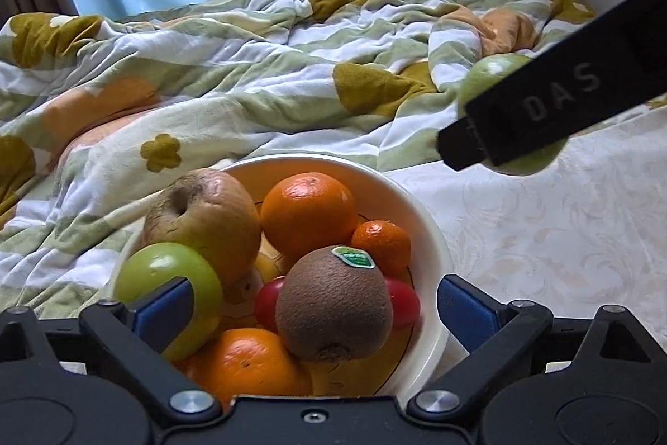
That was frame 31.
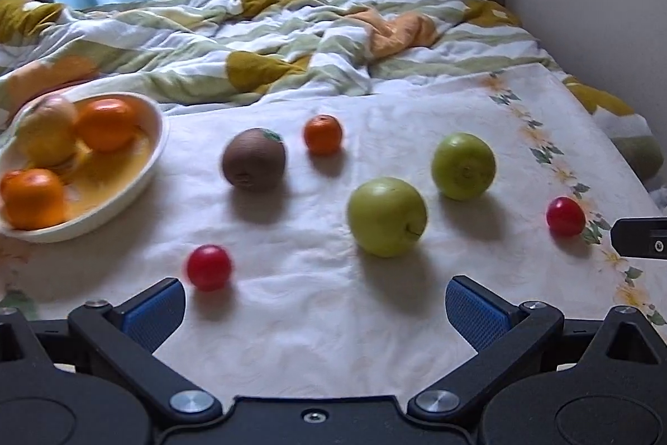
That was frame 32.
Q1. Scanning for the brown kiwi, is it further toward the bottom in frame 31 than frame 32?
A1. yes

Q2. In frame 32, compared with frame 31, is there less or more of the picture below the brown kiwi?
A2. more

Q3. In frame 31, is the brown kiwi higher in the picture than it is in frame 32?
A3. no

